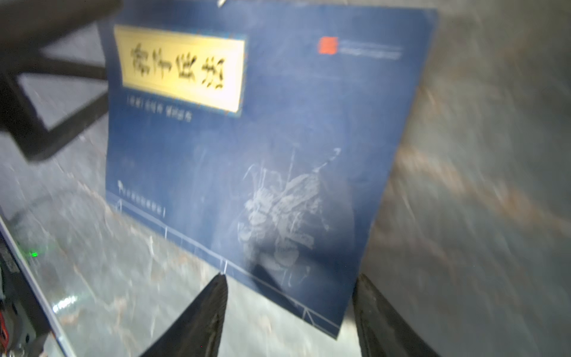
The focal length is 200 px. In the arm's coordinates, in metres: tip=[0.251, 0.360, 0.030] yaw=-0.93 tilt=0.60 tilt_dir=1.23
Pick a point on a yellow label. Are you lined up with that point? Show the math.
Yellow label: pixel (189, 67)
Going straight down, the gripper lands at: (288, 283)
Error right in the picture ≈ -0.051 m
Error up in the picture ≈ 0.103 m
Picture right, in the arm's axes = (cos(yaw), sin(yaw)) = (cos(-0.93), sin(-0.93)) = (0.598, -0.802)
Picture up, in the arm's axes = (-sin(yaw), cos(yaw)) = (0.802, 0.598)
Move = error right · picture right + error up · picture up = -0.051 · (0.598, -0.802) + 0.103 · (0.802, 0.598) = (0.052, 0.102) m
Target = tip + move = (0.251, 0.360) + (0.052, 0.102) = (0.303, 0.462) m
Distance to move = √(0.052² + 0.102²) = 0.114 m
Lined up (within 0.02 m)? 0.114 ≥ 0.02, so no
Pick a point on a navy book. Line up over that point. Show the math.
Navy book: pixel (260, 97)
Going straight down, the gripper lands at: (288, 283)
Error right in the picture ≈ -0.011 m
Error up in the picture ≈ 0.084 m
Picture right, in the arm's axes = (cos(yaw), sin(yaw)) = (cos(-0.93), sin(-0.93)) = (0.598, -0.802)
Picture up, in the arm's axes = (-sin(yaw), cos(yaw)) = (0.802, 0.598)
Move = error right · picture right + error up · picture up = -0.011 · (0.598, -0.802) + 0.084 · (0.802, 0.598) = (0.061, 0.059) m
Target = tip + move = (0.251, 0.360) + (0.061, 0.059) = (0.312, 0.419) m
Distance to move = √(0.061² + 0.059²) = 0.085 m
Lined up before the move (within 0.02 m)? 0.085 ≥ 0.02, so no
